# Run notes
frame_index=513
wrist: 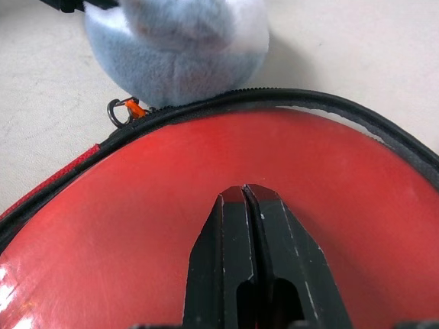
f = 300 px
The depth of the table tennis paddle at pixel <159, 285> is 9.2 cm.
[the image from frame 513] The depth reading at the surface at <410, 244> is 9.9 cm.
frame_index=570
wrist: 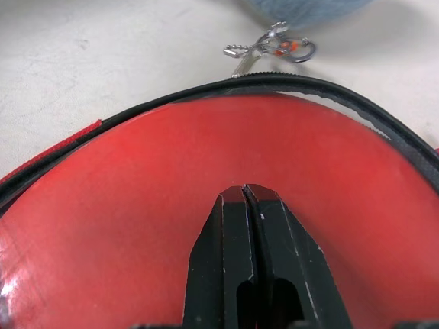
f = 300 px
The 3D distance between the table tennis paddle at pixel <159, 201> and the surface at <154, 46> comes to 9.9 cm.
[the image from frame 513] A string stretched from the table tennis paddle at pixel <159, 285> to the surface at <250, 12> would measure 9.5 cm.
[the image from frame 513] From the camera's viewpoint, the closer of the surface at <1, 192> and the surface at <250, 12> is the surface at <250, 12>.
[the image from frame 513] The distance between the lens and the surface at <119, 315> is 8.9 cm.
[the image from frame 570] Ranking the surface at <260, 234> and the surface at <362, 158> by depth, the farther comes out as the surface at <362, 158>.
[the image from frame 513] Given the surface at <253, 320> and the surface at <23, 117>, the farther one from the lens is the surface at <23, 117>.
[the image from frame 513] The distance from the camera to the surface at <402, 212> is 10.4 cm.
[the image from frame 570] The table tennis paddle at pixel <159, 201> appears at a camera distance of 10.1 cm.
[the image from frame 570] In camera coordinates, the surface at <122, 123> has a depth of 11.3 cm.
